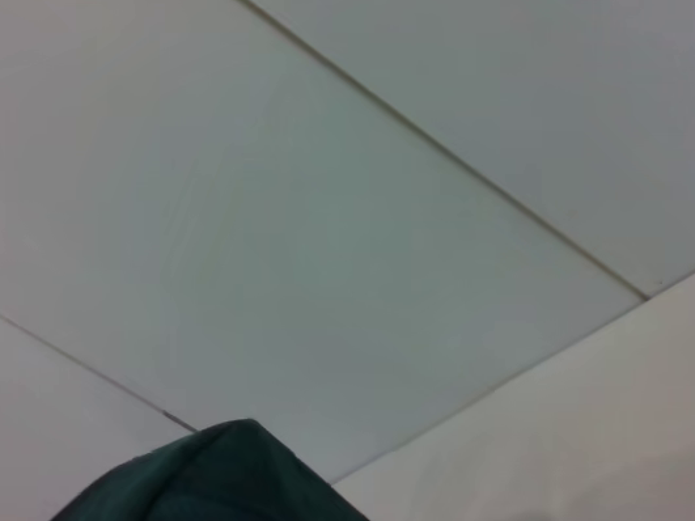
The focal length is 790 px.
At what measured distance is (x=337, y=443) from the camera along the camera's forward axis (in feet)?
1.977

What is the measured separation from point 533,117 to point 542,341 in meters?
0.149

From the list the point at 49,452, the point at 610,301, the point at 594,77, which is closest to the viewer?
the point at 594,77

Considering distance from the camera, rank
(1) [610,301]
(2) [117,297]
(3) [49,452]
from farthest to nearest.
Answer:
(3) [49,452]
(2) [117,297]
(1) [610,301]

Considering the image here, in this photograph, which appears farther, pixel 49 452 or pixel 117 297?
pixel 49 452

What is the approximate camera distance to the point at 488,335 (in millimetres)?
474

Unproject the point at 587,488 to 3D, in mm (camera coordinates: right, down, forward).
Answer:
(111, 106, 371)

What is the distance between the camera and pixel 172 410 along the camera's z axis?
2.120 feet

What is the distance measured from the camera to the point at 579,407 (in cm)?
41.6

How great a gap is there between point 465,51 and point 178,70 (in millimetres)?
149

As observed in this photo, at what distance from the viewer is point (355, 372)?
0.536 metres

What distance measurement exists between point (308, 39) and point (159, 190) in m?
0.149

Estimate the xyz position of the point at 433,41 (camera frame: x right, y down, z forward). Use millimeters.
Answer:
(39, -99, 359)

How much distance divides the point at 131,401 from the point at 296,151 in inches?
13.00

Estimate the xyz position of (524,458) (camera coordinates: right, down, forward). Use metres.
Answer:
(0.095, 0.107, 0.429)

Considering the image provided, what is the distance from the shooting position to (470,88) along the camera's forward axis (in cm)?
36.9

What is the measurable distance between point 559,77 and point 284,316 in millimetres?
243

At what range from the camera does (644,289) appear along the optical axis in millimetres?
418

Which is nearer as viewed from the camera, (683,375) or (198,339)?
(683,375)

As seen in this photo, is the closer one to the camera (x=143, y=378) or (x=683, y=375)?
(x=683, y=375)

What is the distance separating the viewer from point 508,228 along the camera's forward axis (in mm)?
417

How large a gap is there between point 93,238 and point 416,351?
224 millimetres

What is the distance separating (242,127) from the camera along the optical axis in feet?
1.388
